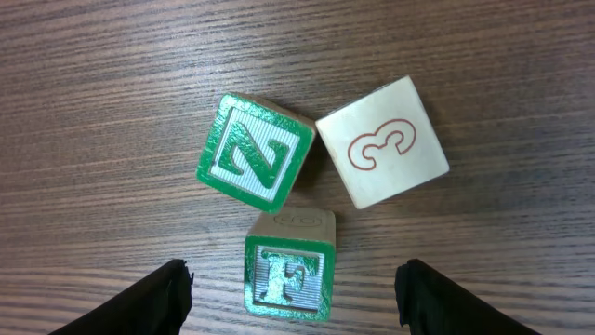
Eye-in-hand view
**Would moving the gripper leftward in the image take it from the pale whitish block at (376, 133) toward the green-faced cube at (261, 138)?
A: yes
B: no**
A

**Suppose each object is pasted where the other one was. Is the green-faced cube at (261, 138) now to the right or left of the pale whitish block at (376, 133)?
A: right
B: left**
A

